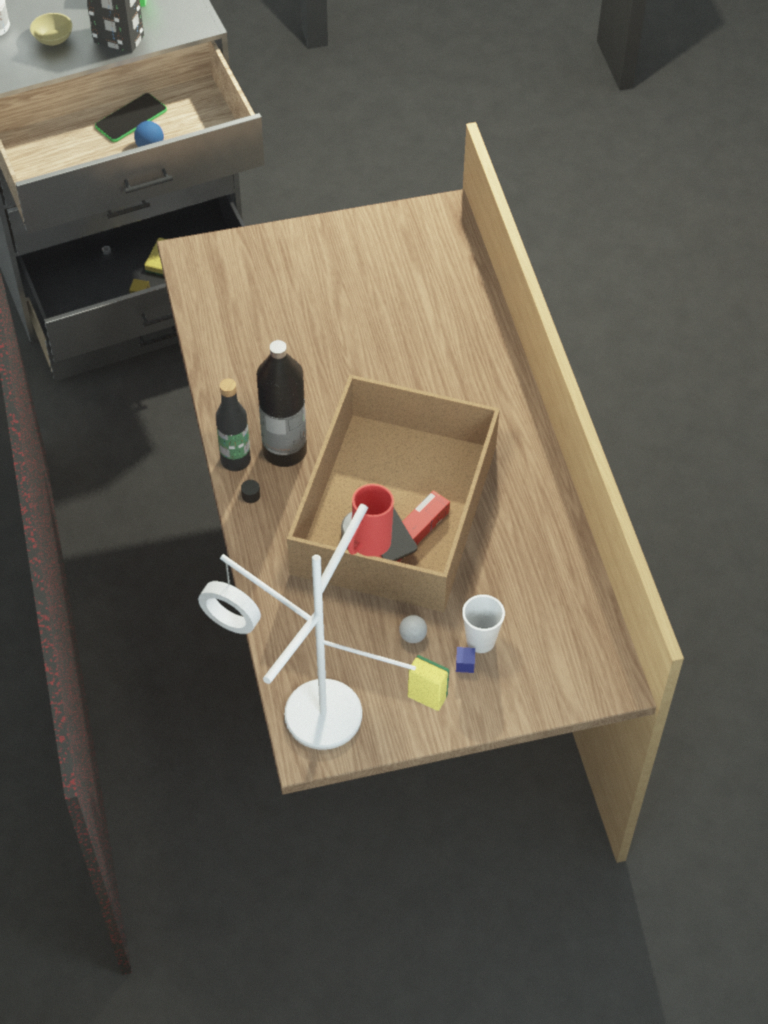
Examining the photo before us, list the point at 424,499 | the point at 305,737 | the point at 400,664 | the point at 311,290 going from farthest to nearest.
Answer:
the point at 311,290 > the point at 424,499 > the point at 305,737 > the point at 400,664

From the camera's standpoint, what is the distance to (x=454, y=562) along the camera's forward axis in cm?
326.1

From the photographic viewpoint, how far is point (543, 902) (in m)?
3.662

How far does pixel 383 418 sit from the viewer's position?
138.79 inches

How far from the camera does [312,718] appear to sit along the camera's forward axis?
3144mm

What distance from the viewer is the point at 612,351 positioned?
4505 millimetres

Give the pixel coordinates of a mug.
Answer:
(372,521)

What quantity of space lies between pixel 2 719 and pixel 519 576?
4.170 ft

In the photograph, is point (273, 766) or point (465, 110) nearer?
point (273, 766)

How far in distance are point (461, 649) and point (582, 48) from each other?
2.555 m

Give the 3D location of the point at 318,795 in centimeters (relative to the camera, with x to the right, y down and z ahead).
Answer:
(-14.0, 60.5, 379.7)

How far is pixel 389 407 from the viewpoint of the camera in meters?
3.491

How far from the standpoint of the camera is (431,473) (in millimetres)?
3465

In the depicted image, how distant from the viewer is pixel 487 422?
344.2 cm

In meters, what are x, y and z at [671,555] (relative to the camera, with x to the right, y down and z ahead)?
(0.671, 0.102, 4.153)

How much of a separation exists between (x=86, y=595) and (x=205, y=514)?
34.5 cm

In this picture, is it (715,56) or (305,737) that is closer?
(305,737)

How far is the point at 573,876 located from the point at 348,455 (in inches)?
39.57
